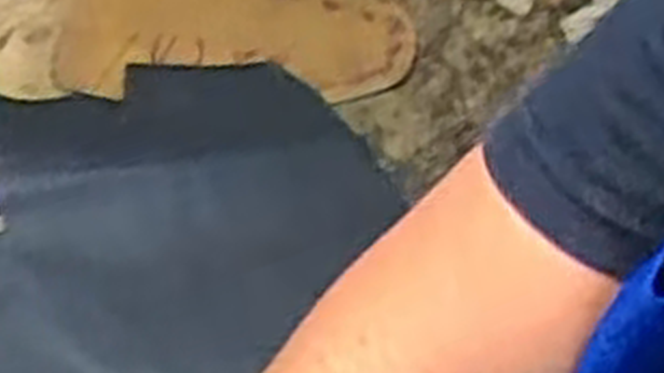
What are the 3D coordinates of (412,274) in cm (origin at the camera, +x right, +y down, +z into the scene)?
(2.0, 2.2, 33.5)

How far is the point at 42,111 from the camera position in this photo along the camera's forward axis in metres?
0.592

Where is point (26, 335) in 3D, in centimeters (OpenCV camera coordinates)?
(-11.8, 5.8, 51.6)

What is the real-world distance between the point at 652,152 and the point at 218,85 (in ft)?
1.129

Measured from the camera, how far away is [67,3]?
0.656 meters

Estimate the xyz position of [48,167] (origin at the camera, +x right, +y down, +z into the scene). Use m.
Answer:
(-0.118, -0.008, 0.555)

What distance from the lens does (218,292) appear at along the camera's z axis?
0.539 m

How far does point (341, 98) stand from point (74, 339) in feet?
0.574

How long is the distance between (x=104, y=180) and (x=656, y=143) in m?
0.306

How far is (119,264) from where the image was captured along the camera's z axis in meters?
0.537

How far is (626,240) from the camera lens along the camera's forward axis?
0.300 m

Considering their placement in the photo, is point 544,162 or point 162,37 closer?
point 544,162

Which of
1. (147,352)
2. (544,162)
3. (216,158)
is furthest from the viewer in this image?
(216,158)

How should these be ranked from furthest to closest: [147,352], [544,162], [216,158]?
1. [216,158]
2. [147,352]
3. [544,162]

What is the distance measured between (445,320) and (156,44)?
1.150 ft

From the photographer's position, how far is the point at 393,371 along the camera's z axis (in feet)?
1.074

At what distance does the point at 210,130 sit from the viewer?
1.942ft

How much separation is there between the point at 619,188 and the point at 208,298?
26.5cm

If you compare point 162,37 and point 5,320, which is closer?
point 5,320

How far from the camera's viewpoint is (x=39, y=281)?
0.525 m

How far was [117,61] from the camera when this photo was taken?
633mm

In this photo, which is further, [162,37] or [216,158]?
[162,37]

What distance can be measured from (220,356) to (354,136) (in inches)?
5.04
